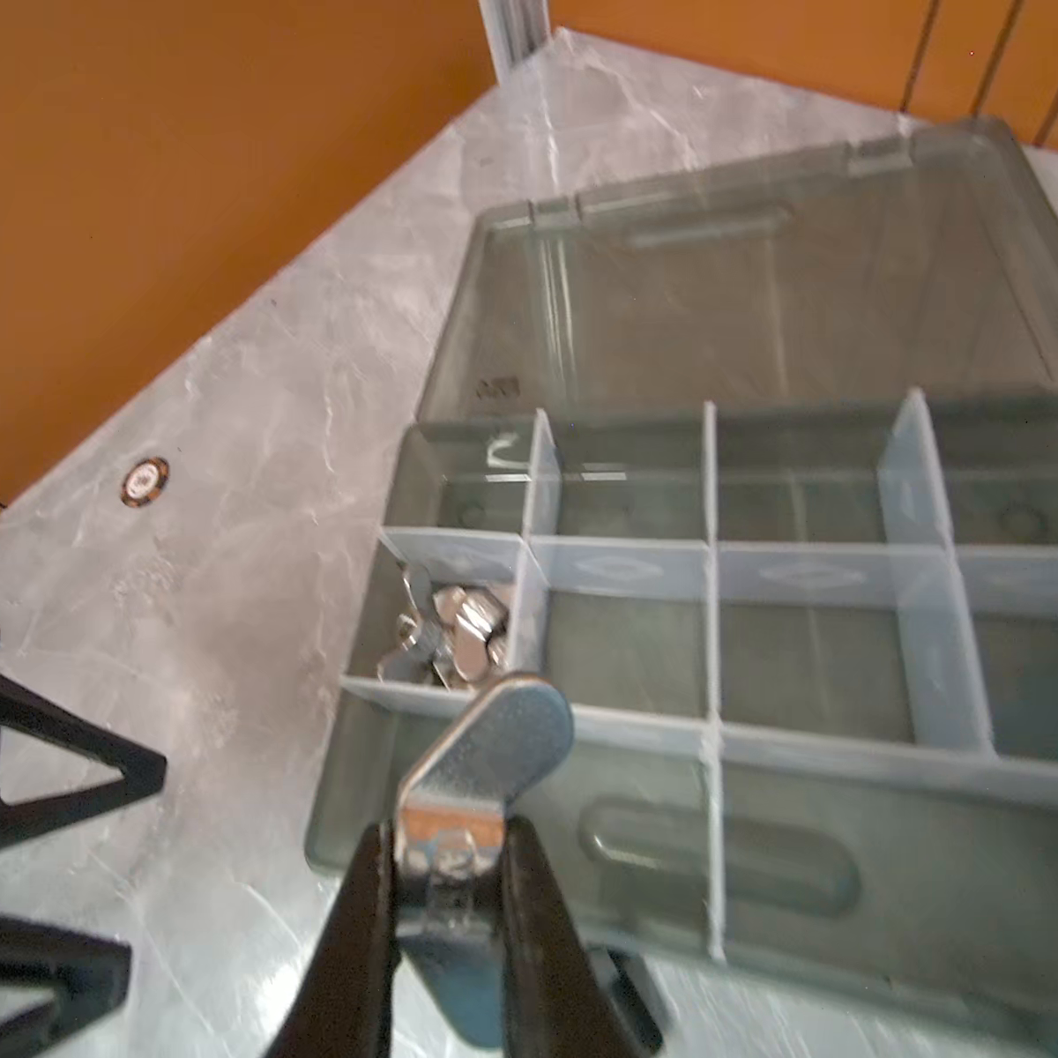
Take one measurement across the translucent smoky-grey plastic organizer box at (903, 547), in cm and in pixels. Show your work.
Real span ≈ 40.1 cm
Edge pixels: (799, 982), (1004, 132)
Apparent span = √((1004 − 799)² + (982 − 132)²) = 874 px
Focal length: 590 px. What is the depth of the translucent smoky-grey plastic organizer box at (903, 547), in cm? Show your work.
Distance from the camera = focal length × real span ÷ apparent span = 590 × 40.1 ÷ 874 = 27.1 cm
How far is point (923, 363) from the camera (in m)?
0.29
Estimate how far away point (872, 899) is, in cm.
20.6
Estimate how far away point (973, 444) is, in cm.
24.4
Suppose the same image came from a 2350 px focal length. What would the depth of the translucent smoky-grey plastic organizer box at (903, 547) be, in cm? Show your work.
Distance from the camera = focal length × real span ÷ apparent span = 2350 × 40.1 ÷ 874 = 107.8 cm
